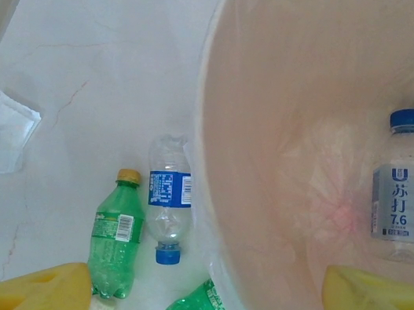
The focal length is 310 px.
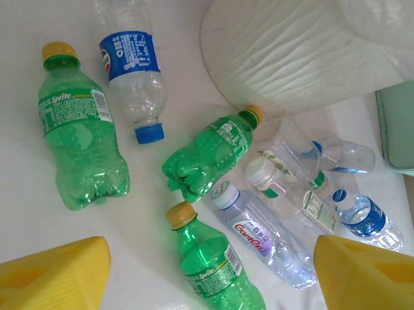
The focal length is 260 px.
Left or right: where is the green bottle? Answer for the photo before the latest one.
left
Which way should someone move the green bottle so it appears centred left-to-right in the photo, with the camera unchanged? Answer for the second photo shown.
right
